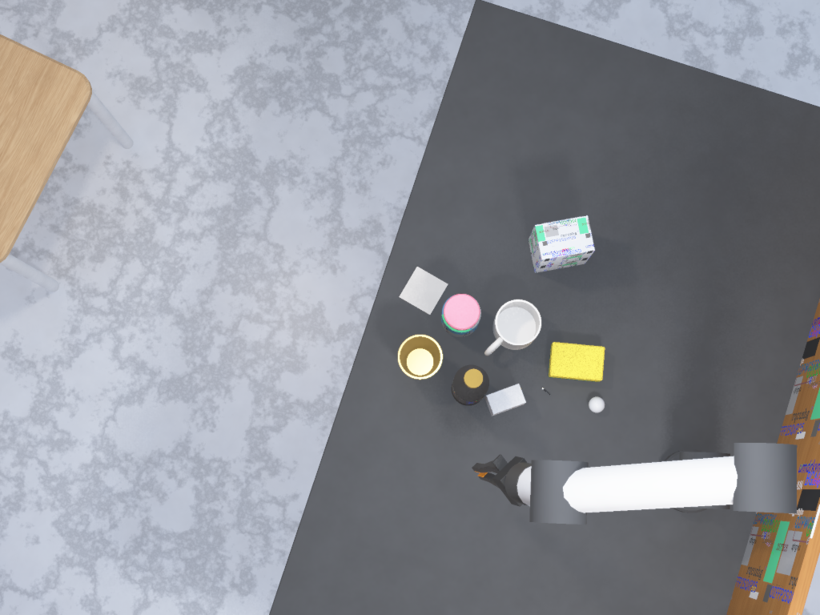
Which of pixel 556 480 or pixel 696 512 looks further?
pixel 696 512

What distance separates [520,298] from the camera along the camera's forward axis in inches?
97.41

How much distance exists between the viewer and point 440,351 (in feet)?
7.756

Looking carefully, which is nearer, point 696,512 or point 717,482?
point 717,482

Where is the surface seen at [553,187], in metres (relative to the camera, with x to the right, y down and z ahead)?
(0.258, -0.215, 2.500)

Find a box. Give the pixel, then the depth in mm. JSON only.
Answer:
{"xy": [560, 243], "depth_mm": 2342}

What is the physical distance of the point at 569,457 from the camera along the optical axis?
2437 mm

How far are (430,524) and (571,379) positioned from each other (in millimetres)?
353

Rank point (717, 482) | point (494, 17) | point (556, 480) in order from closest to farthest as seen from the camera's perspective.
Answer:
point (717, 482) < point (556, 480) < point (494, 17)

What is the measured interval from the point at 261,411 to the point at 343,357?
22.6 centimetres

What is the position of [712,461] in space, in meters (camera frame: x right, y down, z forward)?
(0.409, 0.209, 1.888)

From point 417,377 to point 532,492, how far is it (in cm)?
39.6

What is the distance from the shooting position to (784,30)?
3337 millimetres

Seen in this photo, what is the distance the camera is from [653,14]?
10.970 ft

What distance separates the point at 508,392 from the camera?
7.850 ft

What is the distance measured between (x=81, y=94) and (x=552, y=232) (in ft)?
3.568

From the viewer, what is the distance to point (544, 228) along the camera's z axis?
7.695ft

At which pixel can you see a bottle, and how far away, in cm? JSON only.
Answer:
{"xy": [470, 385], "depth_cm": 222.3}

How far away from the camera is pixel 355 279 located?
10.709ft
